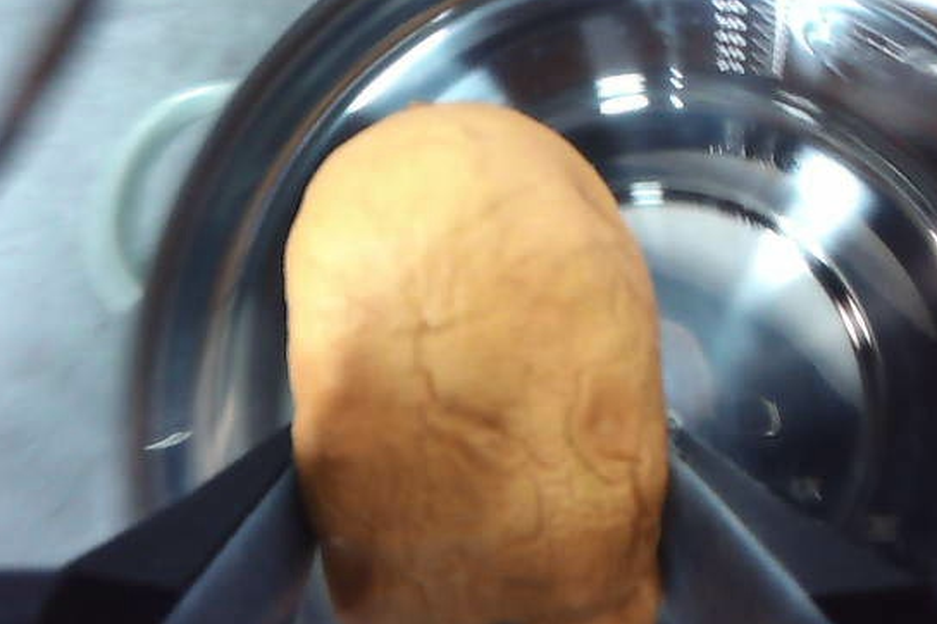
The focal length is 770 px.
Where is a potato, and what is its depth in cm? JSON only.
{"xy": [472, 404], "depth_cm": 9.3}
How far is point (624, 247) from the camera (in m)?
0.101
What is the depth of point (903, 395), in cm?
22.7
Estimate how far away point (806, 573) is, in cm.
8.3
